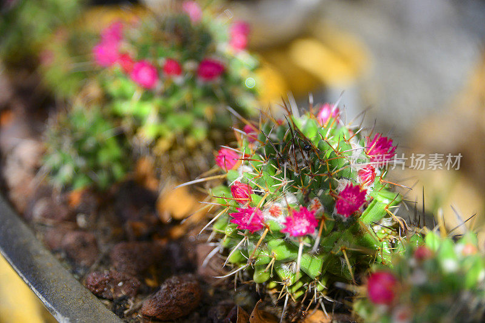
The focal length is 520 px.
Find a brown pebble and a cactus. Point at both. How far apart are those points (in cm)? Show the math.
Brown pebble: at (173, 299), depth ≈ 22.2 cm
Cactus: at (304, 203), depth ≈ 19.6 cm
Offset across the image ≈ 6.8 cm
Depth offset = 22.2 - 19.6 = 2.6 cm
Straight-line distance = √(offset across the image² + depth offset²) = √(6.8² + 2.6²) = 7.3 cm
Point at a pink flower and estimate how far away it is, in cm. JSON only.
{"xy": [300, 222], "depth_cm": 19.0}
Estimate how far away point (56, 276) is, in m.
0.221
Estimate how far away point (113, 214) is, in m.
0.304
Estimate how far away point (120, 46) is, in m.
0.311
